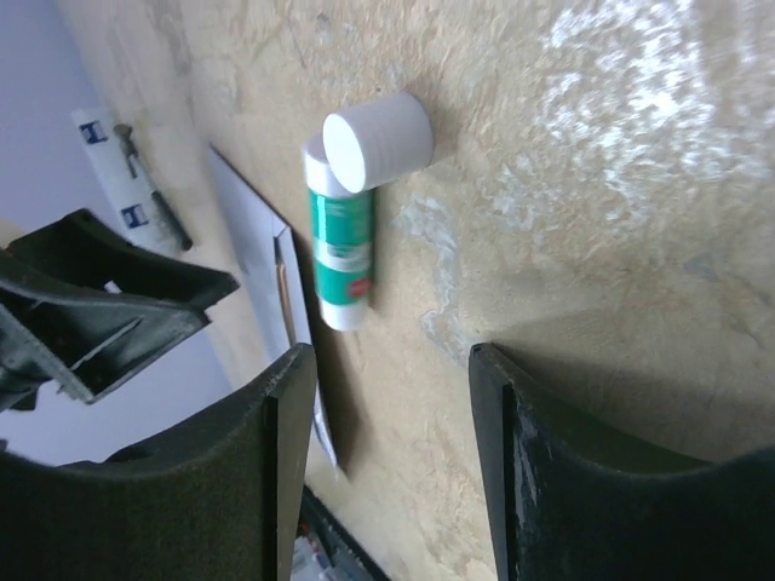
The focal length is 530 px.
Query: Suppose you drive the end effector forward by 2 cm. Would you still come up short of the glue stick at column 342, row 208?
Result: Yep.
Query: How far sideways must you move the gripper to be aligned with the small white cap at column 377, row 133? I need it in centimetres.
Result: I'd say 0.3 cm left.
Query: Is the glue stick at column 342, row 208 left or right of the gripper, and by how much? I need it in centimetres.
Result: Best guess: 1.5 cm left.
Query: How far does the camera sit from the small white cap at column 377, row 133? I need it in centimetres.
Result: 12.1 cm from the camera.
